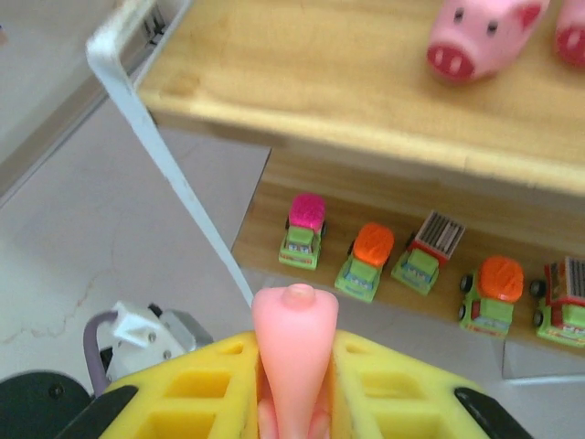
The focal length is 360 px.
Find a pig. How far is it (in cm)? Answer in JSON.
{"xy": [480, 41], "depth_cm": 11.5}
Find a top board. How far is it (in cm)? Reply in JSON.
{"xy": [302, 82], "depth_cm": 13.3}
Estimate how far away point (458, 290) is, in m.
0.266
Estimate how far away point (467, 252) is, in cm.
27.9
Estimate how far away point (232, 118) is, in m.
0.129
